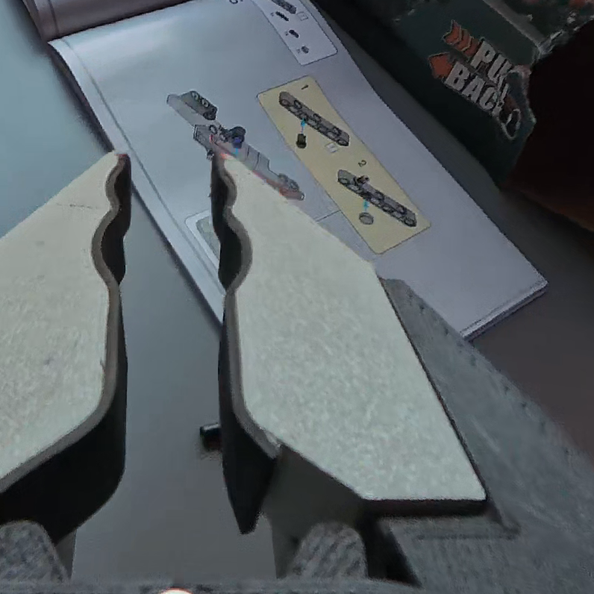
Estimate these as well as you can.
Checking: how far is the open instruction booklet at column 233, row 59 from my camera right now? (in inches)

10.1

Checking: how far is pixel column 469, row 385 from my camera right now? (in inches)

3.4

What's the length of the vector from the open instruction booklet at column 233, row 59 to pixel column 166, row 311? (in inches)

4.8

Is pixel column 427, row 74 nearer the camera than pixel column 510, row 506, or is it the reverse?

pixel column 510, row 506

